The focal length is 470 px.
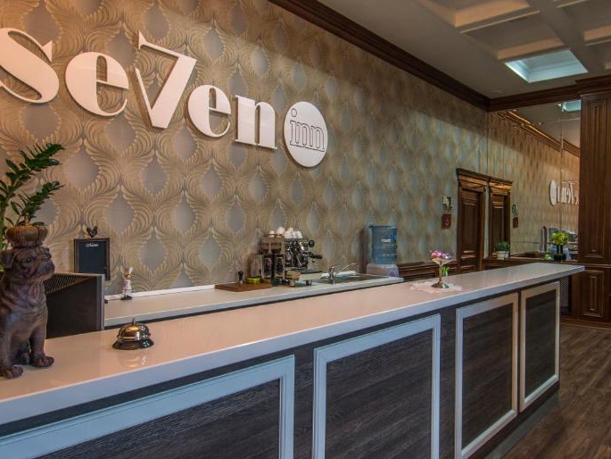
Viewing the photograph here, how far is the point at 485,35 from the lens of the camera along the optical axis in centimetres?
536

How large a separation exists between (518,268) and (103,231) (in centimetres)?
299

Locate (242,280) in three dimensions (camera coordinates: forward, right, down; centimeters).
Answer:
(374, -49, 40)

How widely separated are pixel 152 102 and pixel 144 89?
0.10 m

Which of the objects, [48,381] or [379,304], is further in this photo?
[379,304]

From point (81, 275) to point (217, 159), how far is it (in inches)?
97.5

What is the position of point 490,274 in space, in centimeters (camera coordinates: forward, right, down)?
(320, 126, 31)

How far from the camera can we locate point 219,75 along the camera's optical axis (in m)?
3.66

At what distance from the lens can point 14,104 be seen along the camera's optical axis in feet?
8.71

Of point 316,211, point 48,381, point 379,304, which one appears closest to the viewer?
point 48,381

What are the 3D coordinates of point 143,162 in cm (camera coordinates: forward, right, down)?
(320, -108, -45)

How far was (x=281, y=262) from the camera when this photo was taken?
382cm

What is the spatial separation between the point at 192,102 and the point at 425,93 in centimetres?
376

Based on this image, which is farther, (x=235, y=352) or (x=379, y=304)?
(x=379, y=304)

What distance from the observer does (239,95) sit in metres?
3.81

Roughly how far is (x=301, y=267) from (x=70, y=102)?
6.87 ft

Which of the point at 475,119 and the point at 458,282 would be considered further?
the point at 475,119

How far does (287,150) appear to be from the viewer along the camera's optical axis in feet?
13.8

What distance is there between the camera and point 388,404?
1.87 m

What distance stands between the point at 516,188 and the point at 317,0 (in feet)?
20.9

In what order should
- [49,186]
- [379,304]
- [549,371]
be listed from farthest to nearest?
[549,371] → [49,186] → [379,304]

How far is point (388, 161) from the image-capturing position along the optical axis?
5524 millimetres

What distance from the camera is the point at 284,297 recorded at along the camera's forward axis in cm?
335
